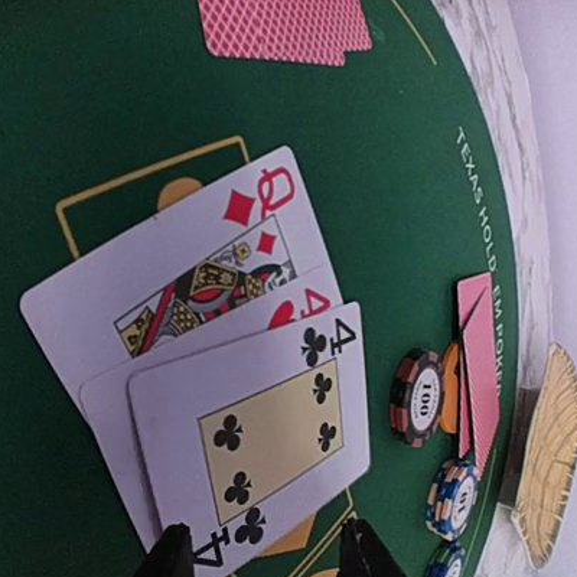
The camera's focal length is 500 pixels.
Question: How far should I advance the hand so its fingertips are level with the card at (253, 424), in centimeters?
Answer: roughly 4 centimeters

